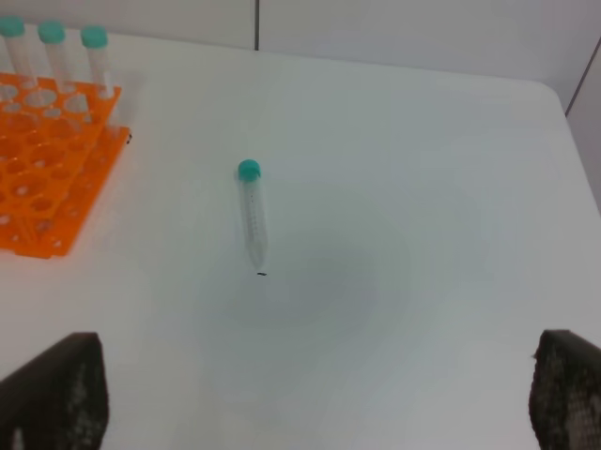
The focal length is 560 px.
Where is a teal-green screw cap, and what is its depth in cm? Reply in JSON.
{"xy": [95, 37], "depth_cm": 49.1}
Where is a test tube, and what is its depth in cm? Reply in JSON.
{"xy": [51, 32], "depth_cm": 47.9}
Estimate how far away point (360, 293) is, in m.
0.46
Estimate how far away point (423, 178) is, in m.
0.56
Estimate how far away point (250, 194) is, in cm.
53.4
